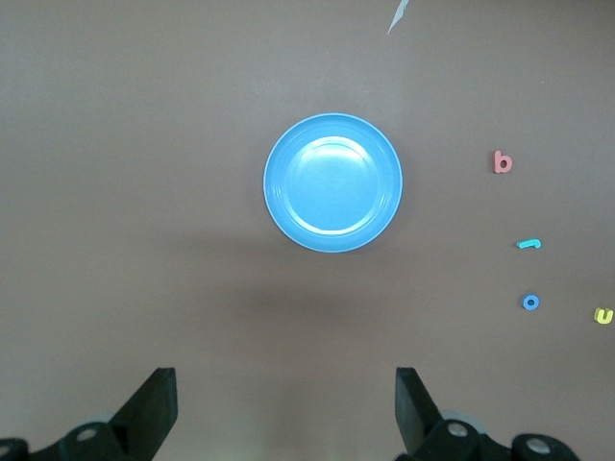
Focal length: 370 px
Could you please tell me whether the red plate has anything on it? The plate is blue, and it's empty.
Distance of the blue plate at column 332, row 182 from the lens? about 54.6 cm
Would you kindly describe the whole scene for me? A round blue plate sits on a plain greyish-brown surface, with a few small colourful letter-like pieces scattered to its right. Two dark gripper fingers reach in from the bottom corners, and a pale pointed piece shows at the top edge.
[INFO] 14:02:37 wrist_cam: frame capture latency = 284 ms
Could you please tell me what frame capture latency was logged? The logged frame capture latency was 284 ms.
At what distance from the camera does pixel column 417, row 337 appear? about 59.4 cm
is the camera less than 74 cm away from pixel column 394, row 45 yes
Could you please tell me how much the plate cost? Sorry, the photo can't show that.
For this image, determine the depth of pixel column 267, row 233. about 56.3 cm
